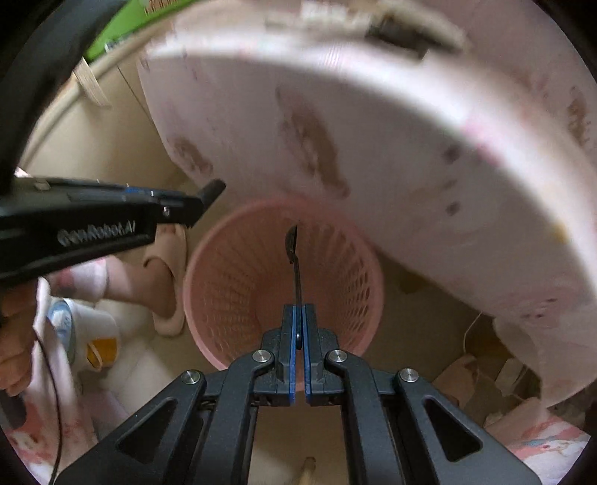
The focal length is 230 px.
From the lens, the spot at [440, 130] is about 7.3 centimetres away.
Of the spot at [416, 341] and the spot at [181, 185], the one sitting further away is the spot at [181, 185].
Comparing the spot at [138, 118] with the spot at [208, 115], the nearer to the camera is the spot at [208, 115].
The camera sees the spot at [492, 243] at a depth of 9.1 centimetres.
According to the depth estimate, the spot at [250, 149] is 21.2 centimetres from the camera.
